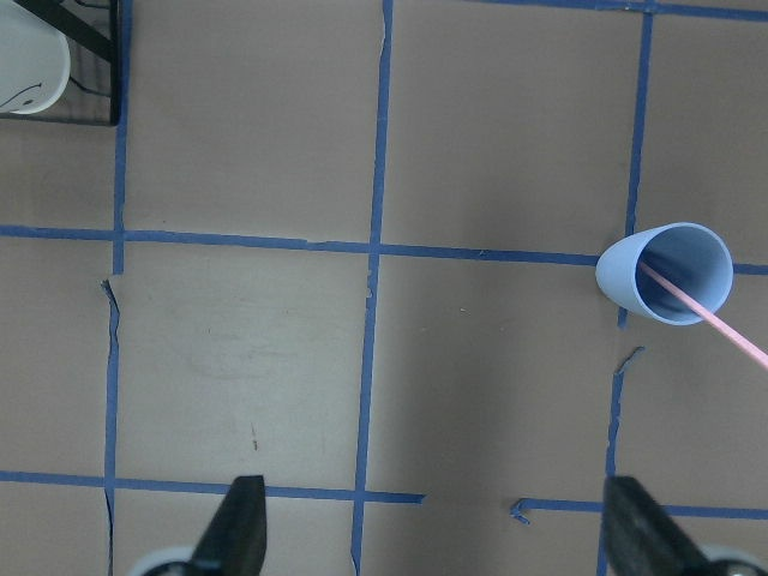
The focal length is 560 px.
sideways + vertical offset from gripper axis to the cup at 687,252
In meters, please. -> Move the gripper 0.240 meters to the right and 0.056 meters up.
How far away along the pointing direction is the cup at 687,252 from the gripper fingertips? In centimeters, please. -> 31.4 centimeters more.
